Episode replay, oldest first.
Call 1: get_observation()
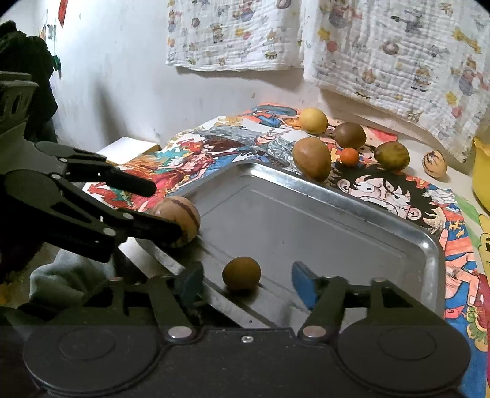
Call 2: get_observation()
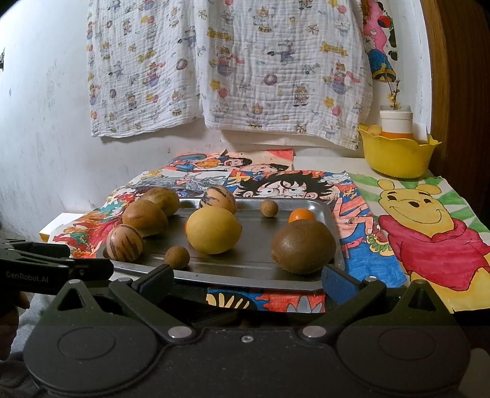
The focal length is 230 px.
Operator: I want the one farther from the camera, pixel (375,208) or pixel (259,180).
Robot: It would be pixel (259,180).
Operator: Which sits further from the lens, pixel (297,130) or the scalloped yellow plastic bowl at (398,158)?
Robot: My answer is pixel (297,130).
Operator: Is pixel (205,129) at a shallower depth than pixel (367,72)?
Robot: no
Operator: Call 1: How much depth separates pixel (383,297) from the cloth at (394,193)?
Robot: 22 centimeters more distance.
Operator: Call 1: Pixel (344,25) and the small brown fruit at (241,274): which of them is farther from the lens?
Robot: Pixel (344,25), I'd say.
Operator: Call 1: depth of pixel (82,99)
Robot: 130 centimeters from the camera.
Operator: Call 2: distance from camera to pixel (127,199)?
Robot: Pixel (127,199) sits about 43 centimeters away.
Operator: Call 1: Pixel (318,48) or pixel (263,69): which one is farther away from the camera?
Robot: It's pixel (263,69).
